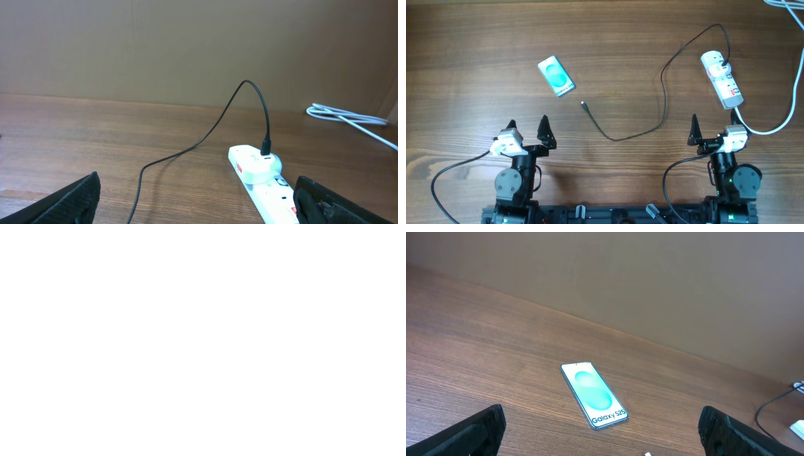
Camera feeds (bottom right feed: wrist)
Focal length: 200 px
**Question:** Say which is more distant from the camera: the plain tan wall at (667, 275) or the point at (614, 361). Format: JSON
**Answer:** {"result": "plain tan wall at (667, 275)"}

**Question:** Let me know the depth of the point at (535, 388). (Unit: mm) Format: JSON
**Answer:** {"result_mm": 324}

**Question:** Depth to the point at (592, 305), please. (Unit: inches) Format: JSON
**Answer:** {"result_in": 23.8}

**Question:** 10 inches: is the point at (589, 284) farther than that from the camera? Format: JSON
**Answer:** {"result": true}

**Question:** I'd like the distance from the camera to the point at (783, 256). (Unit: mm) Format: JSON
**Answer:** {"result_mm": 525}

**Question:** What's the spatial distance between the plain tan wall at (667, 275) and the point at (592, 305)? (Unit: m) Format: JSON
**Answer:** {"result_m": 0.229}

